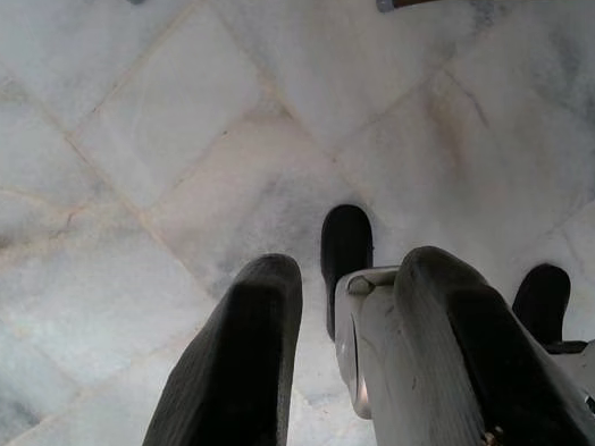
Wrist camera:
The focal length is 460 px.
The spot at (424,56) has a depth from the camera of 66 centimeters.
A string stretched from the spot at (373,80) to the spot at (424,56) would measure 8 centimeters.
From where the picture was taken, the spot at (15,186) is about 67 centimeters away.
The camera is separated from the spot at (141,330) by 68 centimeters.
The image puts the spot at (373,80) at a depth of 66 centimeters.
The camera sees the spot at (123,31) at a depth of 66 centimeters.
The range from the camera to the spot at (56,388) is 69 centimeters.
